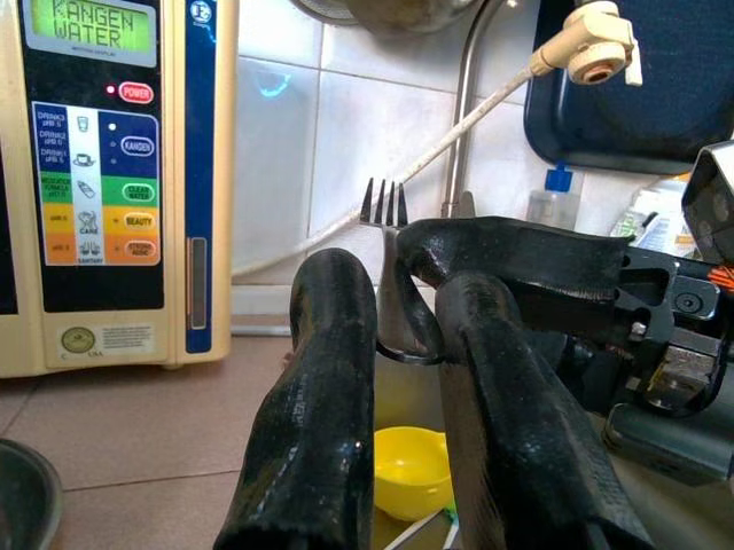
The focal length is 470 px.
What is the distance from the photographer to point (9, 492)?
0.685ft

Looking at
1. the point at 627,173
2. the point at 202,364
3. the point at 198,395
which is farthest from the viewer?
the point at 627,173

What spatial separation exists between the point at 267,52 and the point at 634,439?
1.551 ft

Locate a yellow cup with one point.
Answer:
[413,470]

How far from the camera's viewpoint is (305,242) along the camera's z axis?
1.703 feet

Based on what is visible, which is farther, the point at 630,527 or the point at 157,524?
the point at 157,524

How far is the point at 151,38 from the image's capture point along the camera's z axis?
0.934 ft

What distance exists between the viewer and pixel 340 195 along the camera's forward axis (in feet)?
1.728

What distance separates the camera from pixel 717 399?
123 mm

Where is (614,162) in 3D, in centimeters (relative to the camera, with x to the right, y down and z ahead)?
(30.4, -14.0, 56.9)

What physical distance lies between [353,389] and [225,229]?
0.295 metres

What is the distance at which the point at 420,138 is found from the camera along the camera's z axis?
54.5 centimetres

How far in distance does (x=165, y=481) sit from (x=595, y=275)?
0.243 m

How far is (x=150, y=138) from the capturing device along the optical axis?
0.973 feet

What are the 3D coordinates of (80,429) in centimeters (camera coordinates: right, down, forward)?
(-18.0, 9.7, 28.7)

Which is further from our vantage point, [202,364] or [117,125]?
[202,364]

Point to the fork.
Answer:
(389, 241)

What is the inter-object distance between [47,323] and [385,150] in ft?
1.222

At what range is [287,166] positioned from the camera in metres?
0.500
